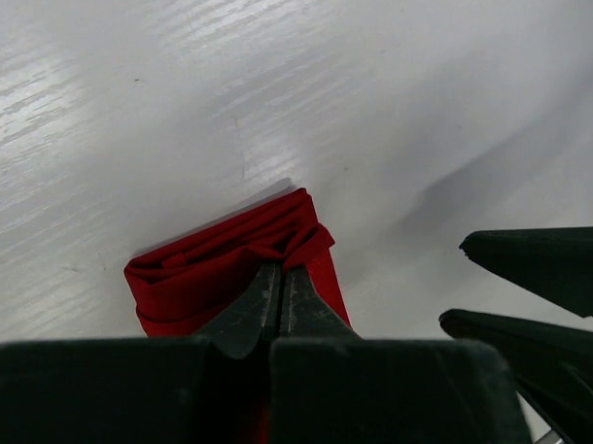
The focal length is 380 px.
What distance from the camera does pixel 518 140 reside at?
197mm

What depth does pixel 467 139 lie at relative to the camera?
182mm

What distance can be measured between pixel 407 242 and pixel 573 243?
0.076m

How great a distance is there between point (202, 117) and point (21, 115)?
5.2 centimetres

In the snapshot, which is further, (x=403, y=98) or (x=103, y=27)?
(x=403, y=98)

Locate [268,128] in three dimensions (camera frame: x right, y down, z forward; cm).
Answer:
(-1.0, -3.5, 14.2)

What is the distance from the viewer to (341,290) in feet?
0.611

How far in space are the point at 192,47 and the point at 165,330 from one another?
0.329 ft

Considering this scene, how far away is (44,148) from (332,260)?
0.375 feet

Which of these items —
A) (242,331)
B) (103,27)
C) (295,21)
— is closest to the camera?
(242,331)

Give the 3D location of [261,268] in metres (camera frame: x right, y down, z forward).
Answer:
(-0.012, 0.016, 0.130)

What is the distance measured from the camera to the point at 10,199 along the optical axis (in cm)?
11.7

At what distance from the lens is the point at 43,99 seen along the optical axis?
0.365 ft

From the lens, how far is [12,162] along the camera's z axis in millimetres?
114

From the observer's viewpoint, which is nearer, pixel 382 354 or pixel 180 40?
pixel 382 354

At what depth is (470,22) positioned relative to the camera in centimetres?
15.9

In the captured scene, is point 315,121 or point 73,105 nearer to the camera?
point 73,105

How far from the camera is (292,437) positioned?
0.096 ft

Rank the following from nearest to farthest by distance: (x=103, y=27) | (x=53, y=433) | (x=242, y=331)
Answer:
(x=53, y=433) < (x=242, y=331) < (x=103, y=27)

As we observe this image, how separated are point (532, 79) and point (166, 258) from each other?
7.47 inches

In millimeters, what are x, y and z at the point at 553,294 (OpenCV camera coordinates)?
(99, 28, 144)

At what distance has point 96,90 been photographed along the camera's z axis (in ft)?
0.380

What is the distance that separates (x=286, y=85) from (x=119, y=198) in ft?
0.233
